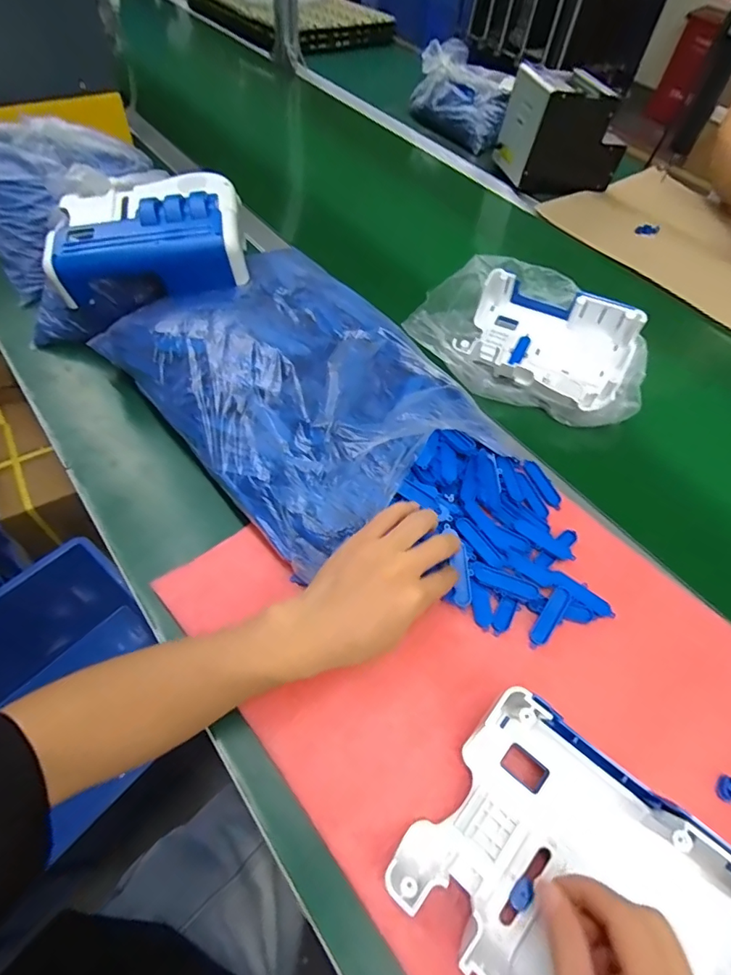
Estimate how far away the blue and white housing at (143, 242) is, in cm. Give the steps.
Endpoints: (43, 253), (240, 229)
Real span ≈ 20.3 cm
Span in pixels = √((240 − 43)² + (253 − 229)²) = 198 px
Focal length ≈ 490 px
Depth = focal length × real span / span in pixels = 490 × 20.3 / 198 = 50.2 cm
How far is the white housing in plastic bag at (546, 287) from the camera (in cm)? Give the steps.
Endpoints: (401, 325), (641, 405)
Real span ≈ 29.6 cm
Span in pixels = √((641 − 401)² + (405 − 325)²) = 253 px
Depth = focal length × real span / span in pixels = 490 × 29.6 / 253 = 57.3 cm
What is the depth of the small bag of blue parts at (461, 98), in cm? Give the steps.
Endpoints: (421, 60), (505, 112)
Real span ≈ 19.7 cm
Span in pixels = √((505 − 421)² + (112 − 60)²) = 99 px
Depth = focal length × real span / span in pixels = 490 × 19.7 / 99 = 97.5 cm
